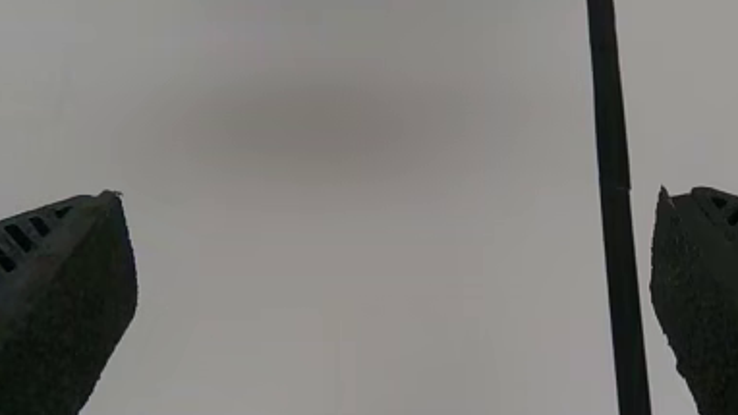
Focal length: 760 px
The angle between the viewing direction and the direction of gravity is 22 degrees.
